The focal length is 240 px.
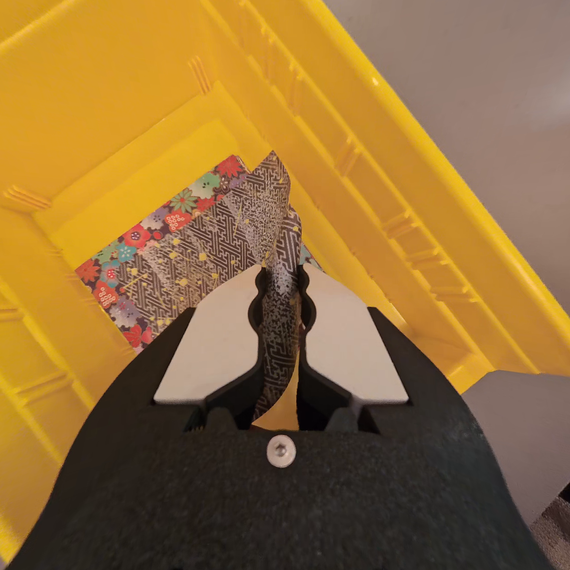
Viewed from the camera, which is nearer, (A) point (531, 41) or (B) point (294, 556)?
(B) point (294, 556)

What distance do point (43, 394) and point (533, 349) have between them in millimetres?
229

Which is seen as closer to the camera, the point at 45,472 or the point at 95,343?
the point at 45,472

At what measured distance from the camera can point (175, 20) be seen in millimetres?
144

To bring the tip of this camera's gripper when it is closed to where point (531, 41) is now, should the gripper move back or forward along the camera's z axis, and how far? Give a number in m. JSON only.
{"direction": "forward", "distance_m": 0.058}

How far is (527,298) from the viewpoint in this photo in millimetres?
89

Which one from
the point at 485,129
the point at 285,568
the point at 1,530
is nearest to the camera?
the point at 285,568

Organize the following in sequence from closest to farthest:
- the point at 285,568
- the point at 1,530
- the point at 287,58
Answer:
the point at 285,568
the point at 1,530
the point at 287,58

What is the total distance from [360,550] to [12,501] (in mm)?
134

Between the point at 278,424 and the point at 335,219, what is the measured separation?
0.533 ft

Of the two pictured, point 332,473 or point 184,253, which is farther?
point 184,253

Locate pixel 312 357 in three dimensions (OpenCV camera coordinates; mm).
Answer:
(8, 22, 74)

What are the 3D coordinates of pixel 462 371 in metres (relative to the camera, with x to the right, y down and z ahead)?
(0.104, 0.051, 0.140)

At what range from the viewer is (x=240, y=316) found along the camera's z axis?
0.089 metres

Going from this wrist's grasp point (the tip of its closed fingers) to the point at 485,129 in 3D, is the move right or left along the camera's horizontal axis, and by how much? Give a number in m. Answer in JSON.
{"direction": "right", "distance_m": 0.168}

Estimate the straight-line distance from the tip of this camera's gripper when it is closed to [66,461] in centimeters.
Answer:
11.3

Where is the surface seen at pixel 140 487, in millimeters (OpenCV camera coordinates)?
(-27, 37, 44)

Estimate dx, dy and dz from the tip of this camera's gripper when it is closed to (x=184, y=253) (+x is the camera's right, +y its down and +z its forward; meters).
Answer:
(-0.077, -0.015, 0.043)

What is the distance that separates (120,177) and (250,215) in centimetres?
11.0

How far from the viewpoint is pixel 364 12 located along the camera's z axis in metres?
0.200

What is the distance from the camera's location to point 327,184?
15.9 centimetres

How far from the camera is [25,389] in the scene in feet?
0.375

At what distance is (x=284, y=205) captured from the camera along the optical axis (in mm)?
147

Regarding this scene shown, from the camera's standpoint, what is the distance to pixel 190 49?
16.2 cm

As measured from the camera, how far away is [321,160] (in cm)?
14.7

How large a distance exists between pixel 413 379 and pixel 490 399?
0.626 ft

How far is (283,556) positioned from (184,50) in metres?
0.243
